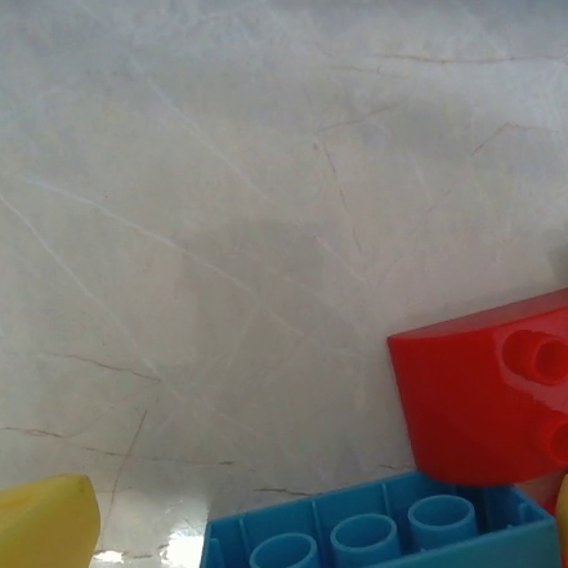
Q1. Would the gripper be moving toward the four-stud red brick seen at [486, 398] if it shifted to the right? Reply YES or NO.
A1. YES

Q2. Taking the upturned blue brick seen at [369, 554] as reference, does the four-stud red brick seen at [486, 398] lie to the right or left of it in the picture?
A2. Right

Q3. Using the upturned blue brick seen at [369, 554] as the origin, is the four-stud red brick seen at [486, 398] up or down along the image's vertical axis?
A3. Up

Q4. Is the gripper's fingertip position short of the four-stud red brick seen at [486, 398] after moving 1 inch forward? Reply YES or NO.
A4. NO

